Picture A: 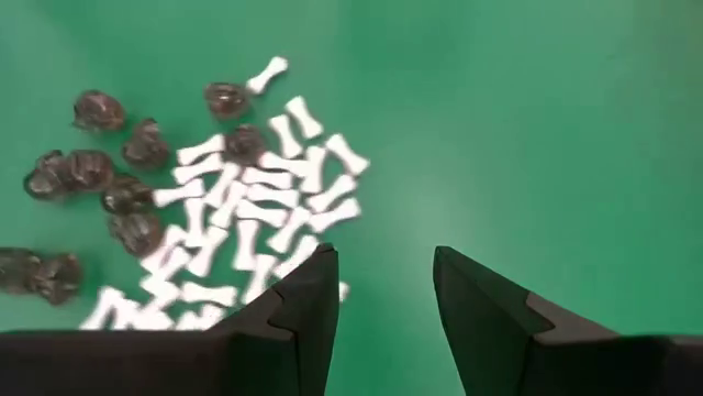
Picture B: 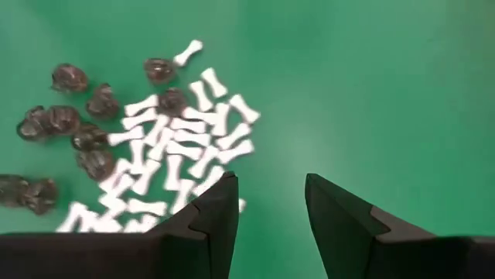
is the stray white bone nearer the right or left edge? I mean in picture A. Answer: left
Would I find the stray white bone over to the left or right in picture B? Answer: left
